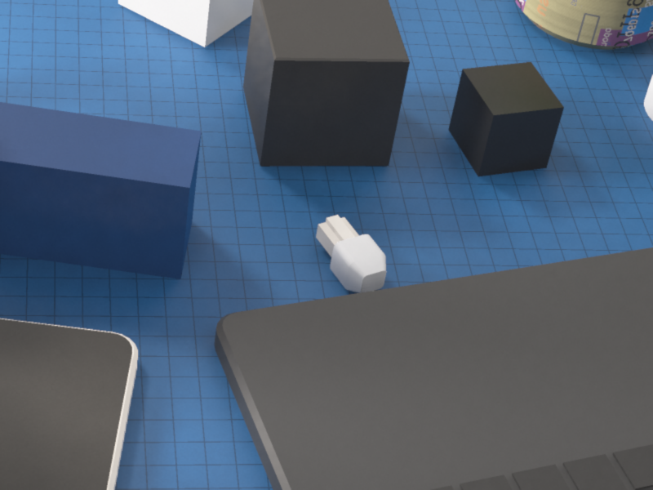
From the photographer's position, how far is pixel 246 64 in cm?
66.8

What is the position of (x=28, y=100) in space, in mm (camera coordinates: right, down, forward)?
(-123, -60, 652)

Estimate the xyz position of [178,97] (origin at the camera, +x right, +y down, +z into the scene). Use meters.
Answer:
(-0.063, -0.062, 0.668)

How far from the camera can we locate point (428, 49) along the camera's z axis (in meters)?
0.720

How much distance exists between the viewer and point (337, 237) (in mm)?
598

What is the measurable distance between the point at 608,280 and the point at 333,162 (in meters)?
0.123

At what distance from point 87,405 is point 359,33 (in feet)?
0.637

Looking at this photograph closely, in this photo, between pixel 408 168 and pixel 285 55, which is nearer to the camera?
pixel 285 55

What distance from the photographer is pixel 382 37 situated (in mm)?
625

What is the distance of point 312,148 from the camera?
2.092 feet

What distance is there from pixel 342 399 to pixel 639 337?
0.118m

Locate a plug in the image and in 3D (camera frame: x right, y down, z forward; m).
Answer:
(353, 256), at (0.010, 0.004, 0.585)

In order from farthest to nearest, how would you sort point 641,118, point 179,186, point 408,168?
point 641,118 → point 408,168 → point 179,186

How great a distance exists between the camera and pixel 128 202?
1.843 feet

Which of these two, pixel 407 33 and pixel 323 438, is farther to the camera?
pixel 407 33

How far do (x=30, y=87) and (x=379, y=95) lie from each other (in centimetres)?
14.8

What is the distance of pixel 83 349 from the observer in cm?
54.0

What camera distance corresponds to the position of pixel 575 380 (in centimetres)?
55.6
